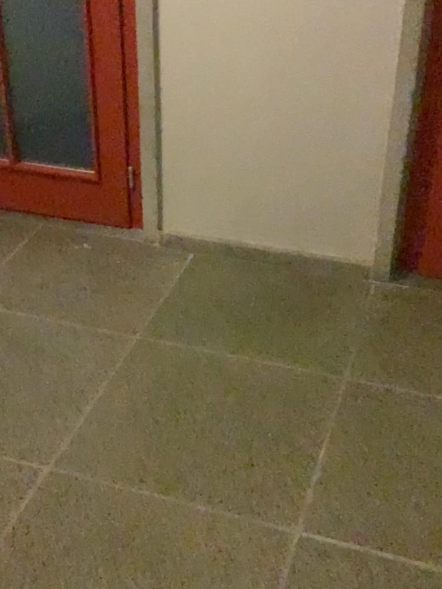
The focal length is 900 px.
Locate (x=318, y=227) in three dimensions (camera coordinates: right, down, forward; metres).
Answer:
(0.37, -0.26, 3.42)

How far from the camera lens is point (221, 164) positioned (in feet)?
11.2

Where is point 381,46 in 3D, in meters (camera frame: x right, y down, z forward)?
(0.54, -0.83, 3.00)

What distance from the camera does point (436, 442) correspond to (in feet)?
8.73

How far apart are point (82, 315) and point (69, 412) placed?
520 mm

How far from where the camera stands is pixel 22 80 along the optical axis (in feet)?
11.6

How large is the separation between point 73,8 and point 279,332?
4.65 feet

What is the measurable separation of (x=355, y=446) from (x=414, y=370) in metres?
0.43

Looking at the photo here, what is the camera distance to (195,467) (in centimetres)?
257

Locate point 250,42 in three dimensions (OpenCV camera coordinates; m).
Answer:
(0.10, -0.88, 3.12)

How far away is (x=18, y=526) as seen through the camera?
7.78 feet

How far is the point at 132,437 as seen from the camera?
8.76 ft

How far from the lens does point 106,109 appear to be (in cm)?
344

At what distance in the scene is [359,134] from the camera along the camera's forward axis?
319 cm

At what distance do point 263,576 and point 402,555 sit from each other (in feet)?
1.18

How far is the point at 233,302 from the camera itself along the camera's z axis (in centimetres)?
326
